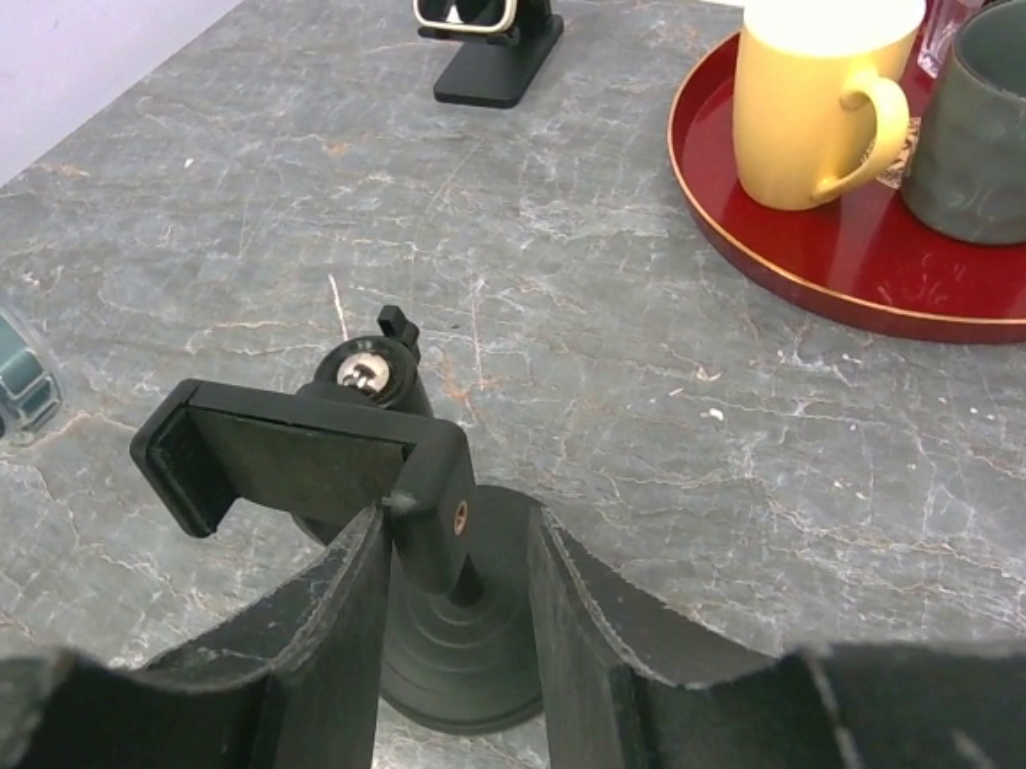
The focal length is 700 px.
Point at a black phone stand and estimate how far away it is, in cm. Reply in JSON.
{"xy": [494, 70], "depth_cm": 53.0}
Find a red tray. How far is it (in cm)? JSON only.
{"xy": [856, 261], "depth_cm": 38.0}
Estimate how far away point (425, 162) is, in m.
0.498
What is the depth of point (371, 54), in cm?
59.0
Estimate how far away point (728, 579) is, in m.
0.304
